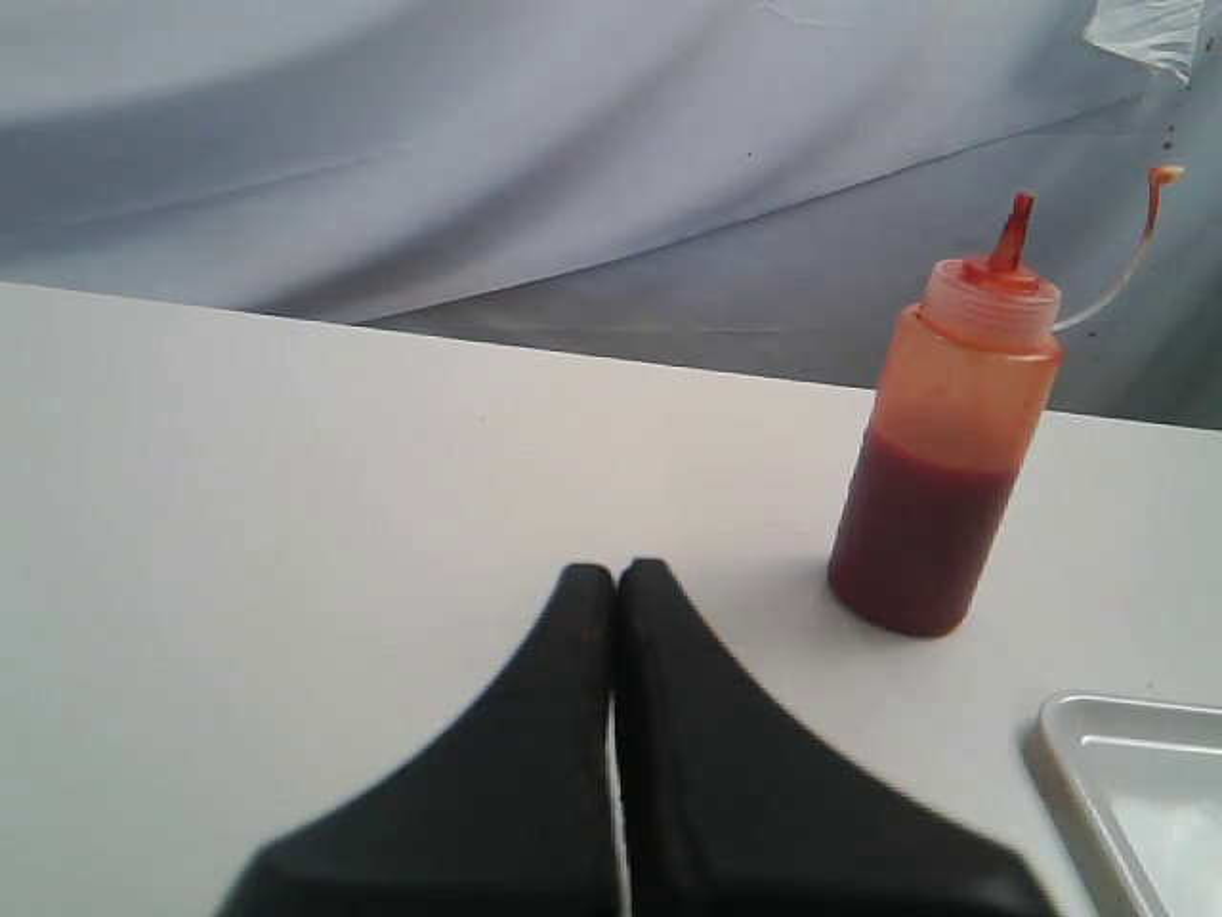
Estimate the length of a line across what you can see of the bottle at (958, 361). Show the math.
Real size ≈ 6.9 cm
Edge pixels: (895, 331), (1045, 404)
Size in pixels = sqrt((1045 - 895)^2 + (404 - 331)^2) = 167 px
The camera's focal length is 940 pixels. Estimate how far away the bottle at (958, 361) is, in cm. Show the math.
Depth = focal length * real size / size in pixels = 940 * 6.9 / 167 = 38.8 cm
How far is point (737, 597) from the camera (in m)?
0.464
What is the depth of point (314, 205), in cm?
103.9
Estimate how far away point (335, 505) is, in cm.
48.9
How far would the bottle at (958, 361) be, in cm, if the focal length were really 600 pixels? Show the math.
Depth = focal length * real size / size in pixels = 600 * 6.9 / 167 = 24.8 cm
